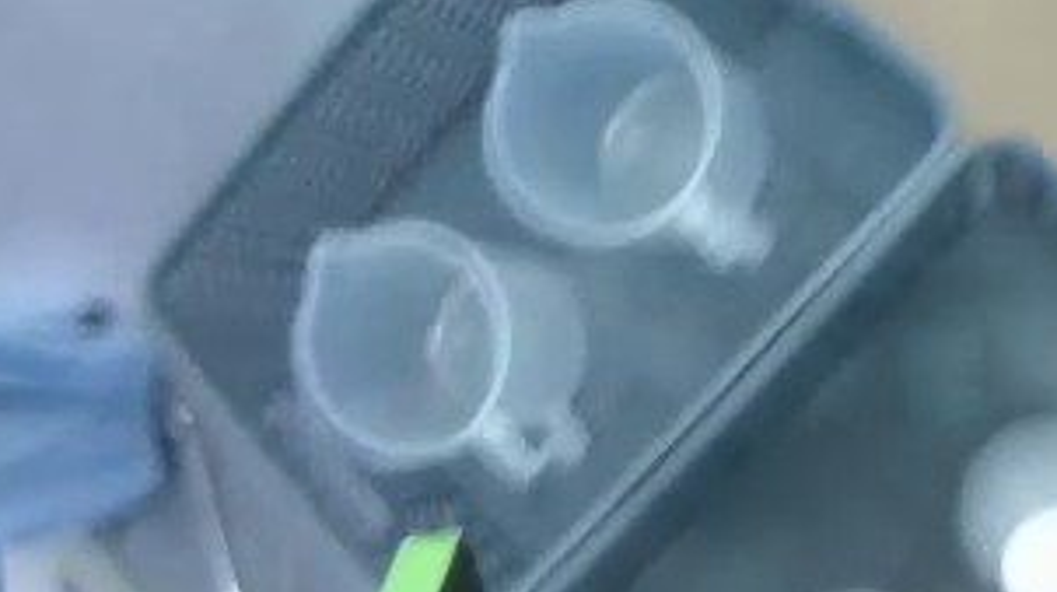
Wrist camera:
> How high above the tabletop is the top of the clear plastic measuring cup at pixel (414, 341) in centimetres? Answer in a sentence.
The top of the clear plastic measuring cup at pixel (414, 341) is 12.0 cm above the tabletop.
